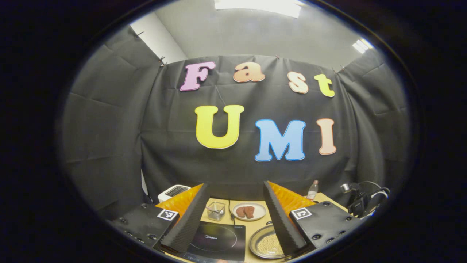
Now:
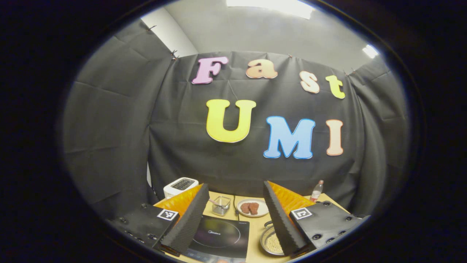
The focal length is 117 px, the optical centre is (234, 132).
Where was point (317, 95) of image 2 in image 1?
[306, 95]
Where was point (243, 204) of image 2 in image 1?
[238, 208]
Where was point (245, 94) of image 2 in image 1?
[233, 99]
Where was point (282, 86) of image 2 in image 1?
[270, 89]
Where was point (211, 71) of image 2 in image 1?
[198, 77]
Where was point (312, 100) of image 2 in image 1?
[301, 101]
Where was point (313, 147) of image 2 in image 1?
[304, 147]
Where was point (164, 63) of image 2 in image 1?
[152, 70]
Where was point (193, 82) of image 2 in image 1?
[181, 89]
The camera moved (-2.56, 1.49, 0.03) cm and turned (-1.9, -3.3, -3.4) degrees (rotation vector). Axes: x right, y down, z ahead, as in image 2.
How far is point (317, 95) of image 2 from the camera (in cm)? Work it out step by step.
Match in image 1: (306, 95)
Lens distortion: too large to triangulate
Depth ~ 72.7 cm
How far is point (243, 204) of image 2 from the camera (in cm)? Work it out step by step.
Match in image 1: (238, 208)
Lens distortion: too large to triangulate
Depth ~ 61.8 cm
